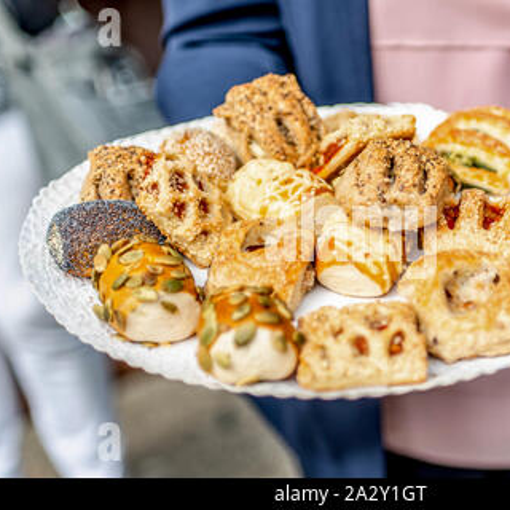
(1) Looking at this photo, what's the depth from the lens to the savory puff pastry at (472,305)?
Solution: 0.510 metres
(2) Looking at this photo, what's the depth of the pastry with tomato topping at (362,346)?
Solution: 0.490 metres
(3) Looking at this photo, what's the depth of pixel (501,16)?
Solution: 0.666 metres
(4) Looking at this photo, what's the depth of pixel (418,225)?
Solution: 0.546 metres
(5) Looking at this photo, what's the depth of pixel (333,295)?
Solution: 0.535 metres
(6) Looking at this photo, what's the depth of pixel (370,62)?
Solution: 0.695 metres
